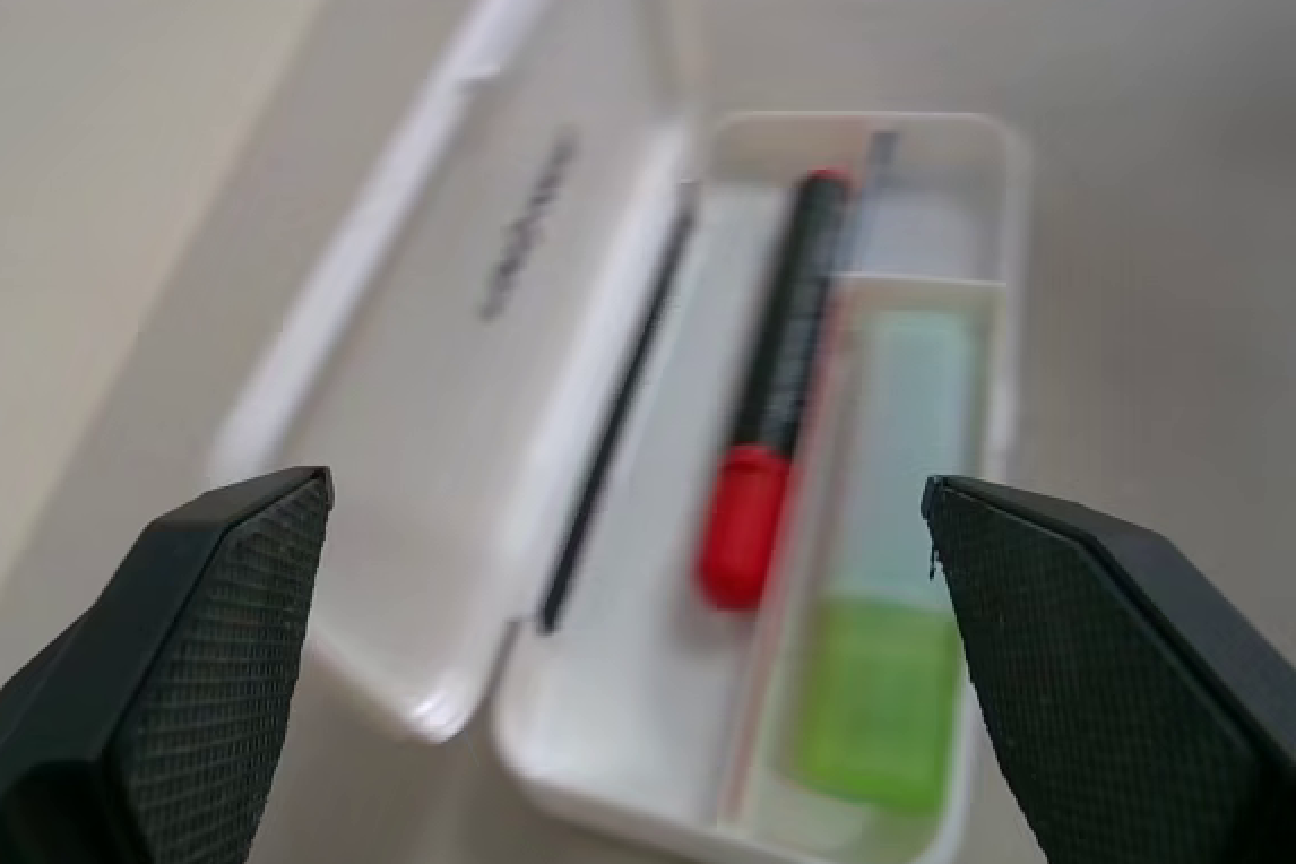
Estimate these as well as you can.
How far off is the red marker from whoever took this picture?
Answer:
Somewhere near 8 inches.
